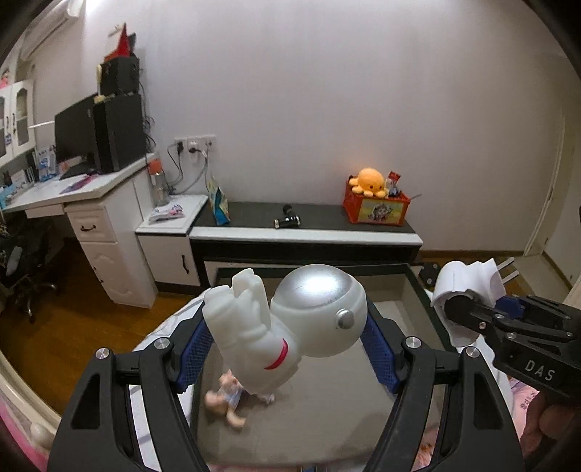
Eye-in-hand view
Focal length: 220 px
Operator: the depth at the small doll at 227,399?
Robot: 0.162 meters
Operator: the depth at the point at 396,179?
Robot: 1.166 meters
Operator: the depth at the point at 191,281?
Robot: 1.118 meters
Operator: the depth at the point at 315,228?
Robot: 1.055 meters
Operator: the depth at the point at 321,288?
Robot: 0.080 meters
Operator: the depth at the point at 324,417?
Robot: 0.174 meters
